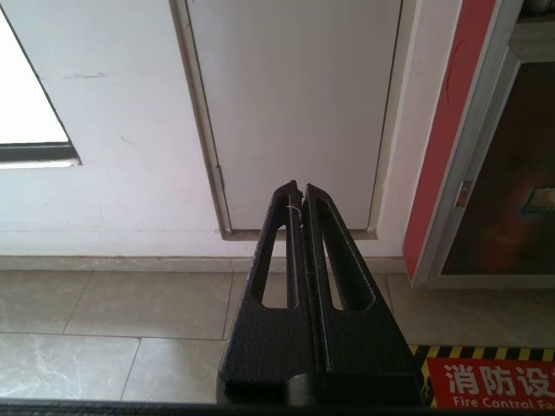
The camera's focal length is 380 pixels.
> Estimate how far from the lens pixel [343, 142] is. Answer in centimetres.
114.5 centimetres
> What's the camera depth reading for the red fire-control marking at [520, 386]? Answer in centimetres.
115.3 centimetres
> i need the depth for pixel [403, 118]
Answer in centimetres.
104.9 centimetres
